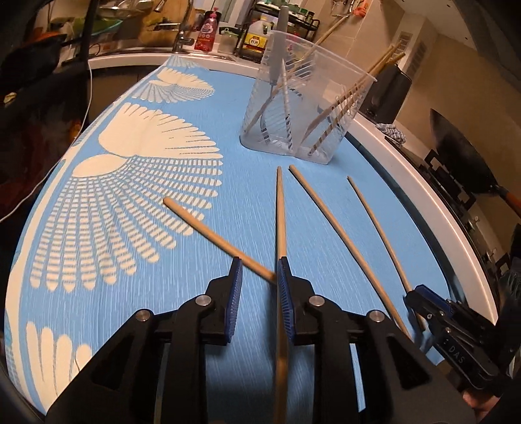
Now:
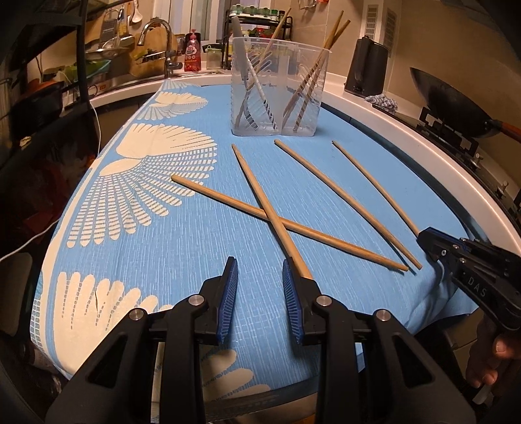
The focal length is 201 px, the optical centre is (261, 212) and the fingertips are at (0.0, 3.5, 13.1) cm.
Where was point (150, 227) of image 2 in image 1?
[135, 278]
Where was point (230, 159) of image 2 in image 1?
[237, 185]
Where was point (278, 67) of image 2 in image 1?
[310, 76]
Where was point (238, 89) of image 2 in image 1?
[261, 90]
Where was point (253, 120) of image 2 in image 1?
[266, 130]
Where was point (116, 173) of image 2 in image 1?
[93, 175]
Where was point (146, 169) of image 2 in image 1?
[131, 178]
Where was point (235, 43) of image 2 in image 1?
[275, 38]
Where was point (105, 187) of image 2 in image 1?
[78, 198]
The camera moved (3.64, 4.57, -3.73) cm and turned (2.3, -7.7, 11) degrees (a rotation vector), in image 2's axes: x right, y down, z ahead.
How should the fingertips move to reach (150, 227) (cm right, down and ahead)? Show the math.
Match in image 1: (135, 278)
Lens distortion: too large to triangulate
Depth by eye ≈ 14.6 cm
Right of the camera ≈ -9.1 cm
Down from the camera ≈ 1.2 cm
Offset = (right, down, depth) − fingertips = (-9.1, 1.2, 14.6) − (0.0, 3.5, 13.1) = (-9.1, -2.3, 1.5) cm
Would the fingertips close on that exact spot? no
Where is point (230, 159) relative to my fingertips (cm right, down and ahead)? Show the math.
Match in image 1: (237, 185)
Lens distortion: small
Without the rotation = (237, 185) rotated by (-2.3, 7.7, -11) degrees = (260, 196)
Disparity in y = 196 − 159 = 37 px
Pixels from centre = 196 − 212 = -16 px
Depth = (focal length × move down − pixels from centre × move ahead) ÷ disparity = (201 × 4.57 − (-16) × (-3.73)) ÷ 37 = (918.57 − 59.68) ÷ 37 = 858.89 ÷ 37 = 23.2 cm
Right of the camera = (x − centre x) × depth ÷ focal length = (230 − 261) × 23.2 ÷ 201 = -3.6 cm
Down from the camera = (y − centre y) × depth ÷ focal length = (159 − 212) × 23.2 ÷ 201 = -6.1 cm
Offset = (right, down, depth) − fingertips = (-3.6, -6.1, 23.2) − (0.0, 3.5, 13.1) = (-3.6, -9.6, 10.1) cm
Would the fingertips close on that exact spot? no
